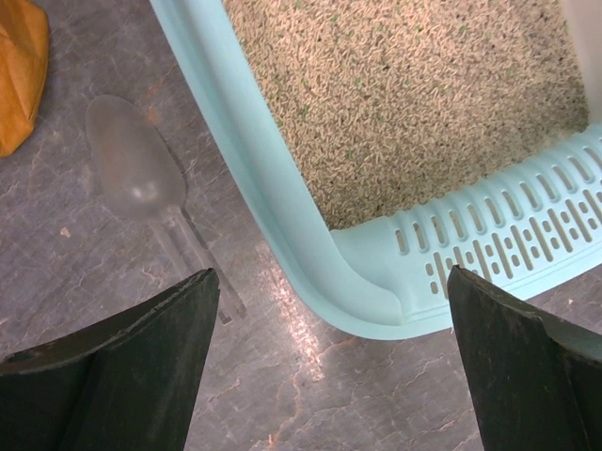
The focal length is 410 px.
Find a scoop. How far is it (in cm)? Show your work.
Location: (142, 178)
Edge pixels: (108, 95), (175, 268)
Size in the image = sqrt((175 - 108)**2 + (268 - 95)**2) = 186 px
True size ~ 16.0 cm
Depth = focal length * true size / size in the image = 410 * 16.0 / 186 = 35.3 cm
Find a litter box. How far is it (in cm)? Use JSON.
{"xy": [546, 218], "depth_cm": 26.8}
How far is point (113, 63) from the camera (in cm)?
34.8
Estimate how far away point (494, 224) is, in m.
0.269
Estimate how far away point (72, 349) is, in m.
0.077
